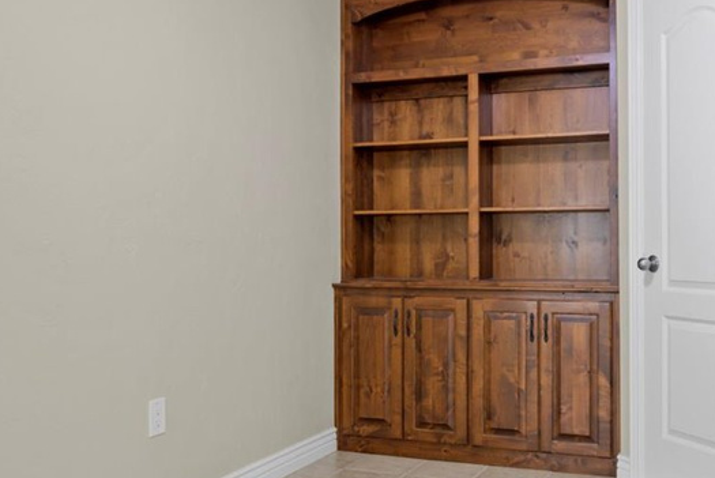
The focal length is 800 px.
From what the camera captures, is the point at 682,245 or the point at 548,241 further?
the point at 548,241

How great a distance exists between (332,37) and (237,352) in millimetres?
1844

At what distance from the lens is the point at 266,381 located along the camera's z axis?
12.3 ft

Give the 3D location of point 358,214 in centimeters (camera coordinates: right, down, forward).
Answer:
(2, -13, 442)

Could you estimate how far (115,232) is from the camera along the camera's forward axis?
290 centimetres

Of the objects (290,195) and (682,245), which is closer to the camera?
(682,245)

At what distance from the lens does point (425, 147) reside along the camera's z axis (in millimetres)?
4432

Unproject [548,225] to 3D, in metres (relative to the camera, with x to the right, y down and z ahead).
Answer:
(1.02, -0.07, 4.16)

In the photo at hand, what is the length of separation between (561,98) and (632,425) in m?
1.71

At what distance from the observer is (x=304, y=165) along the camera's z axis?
4112mm

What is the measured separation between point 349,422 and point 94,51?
91.8 inches

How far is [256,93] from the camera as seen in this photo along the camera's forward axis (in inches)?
146

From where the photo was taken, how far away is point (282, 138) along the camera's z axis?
3.92 meters

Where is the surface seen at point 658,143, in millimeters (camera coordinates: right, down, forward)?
(1316, -418, 3372)

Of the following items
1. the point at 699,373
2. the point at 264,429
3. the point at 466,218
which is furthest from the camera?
the point at 466,218

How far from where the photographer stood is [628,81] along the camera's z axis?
11.6 ft

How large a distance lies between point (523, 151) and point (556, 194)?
292 millimetres

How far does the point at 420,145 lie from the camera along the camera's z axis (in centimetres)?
426

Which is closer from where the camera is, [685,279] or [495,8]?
[685,279]

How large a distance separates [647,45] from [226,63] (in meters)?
1.85

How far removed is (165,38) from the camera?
10.3 feet

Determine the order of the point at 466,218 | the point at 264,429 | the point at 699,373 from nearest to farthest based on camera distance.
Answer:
the point at 699,373
the point at 264,429
the point at 466,218

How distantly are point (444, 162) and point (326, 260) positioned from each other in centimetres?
85
